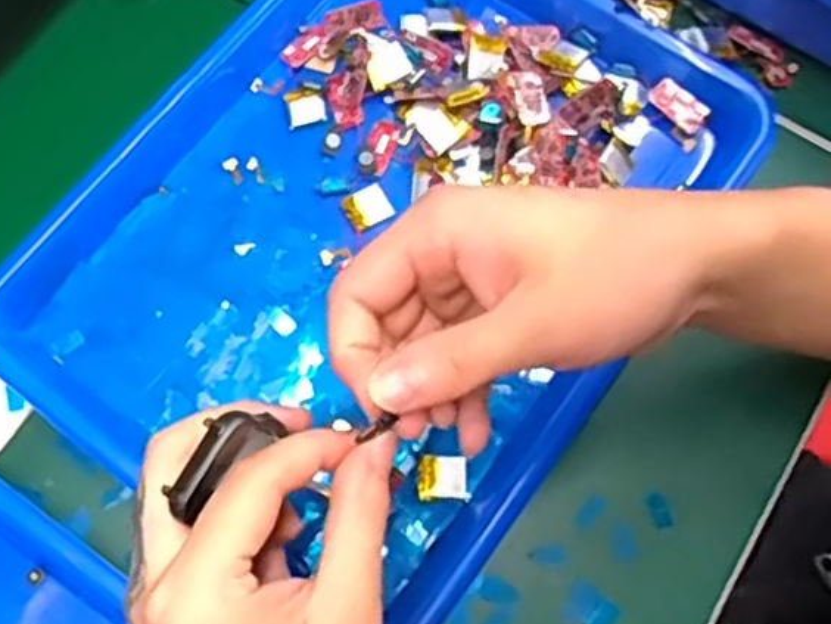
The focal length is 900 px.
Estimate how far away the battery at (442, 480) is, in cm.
40.2
